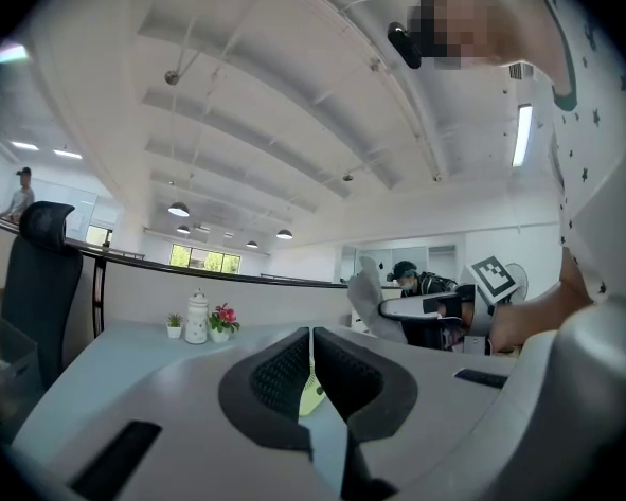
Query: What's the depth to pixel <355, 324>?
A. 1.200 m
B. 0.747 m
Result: A
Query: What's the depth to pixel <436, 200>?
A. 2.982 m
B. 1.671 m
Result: A
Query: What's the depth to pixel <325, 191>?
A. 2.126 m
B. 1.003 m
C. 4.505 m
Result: C
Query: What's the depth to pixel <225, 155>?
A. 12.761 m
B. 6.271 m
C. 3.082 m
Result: C
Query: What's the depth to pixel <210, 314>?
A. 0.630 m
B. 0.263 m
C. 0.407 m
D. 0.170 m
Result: A
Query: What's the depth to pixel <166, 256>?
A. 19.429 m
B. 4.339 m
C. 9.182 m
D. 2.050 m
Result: B
